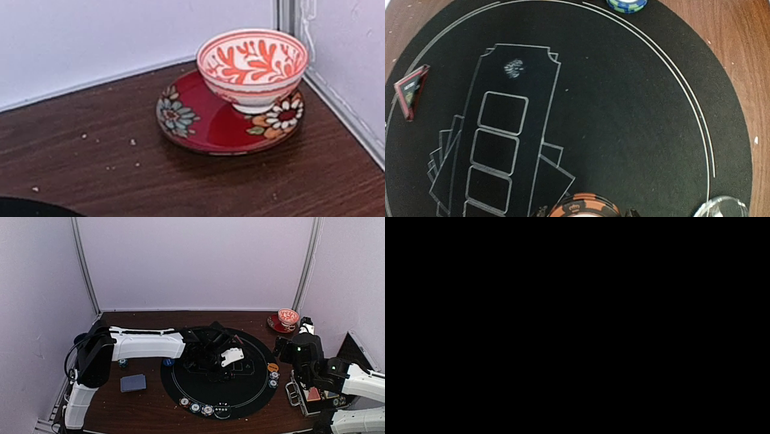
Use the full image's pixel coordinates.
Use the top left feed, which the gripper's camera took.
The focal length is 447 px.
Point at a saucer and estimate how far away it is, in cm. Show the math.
Position in the image: (228, 126)
Edges: (157, 104), (294, 131)
Apparent span = sqrt((294 - 157)**2 + (131 - 104)**2) = 140 px
Physical span ~ 14.9 cm
Depth = focal length * physical span / apparent span = 447 * 14.9 / 140 = 47.6 cm
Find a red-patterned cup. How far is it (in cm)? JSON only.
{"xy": [251, 67], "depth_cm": 48.7}
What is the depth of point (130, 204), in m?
0.41
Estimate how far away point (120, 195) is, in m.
0.42
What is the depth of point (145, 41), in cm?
57.8
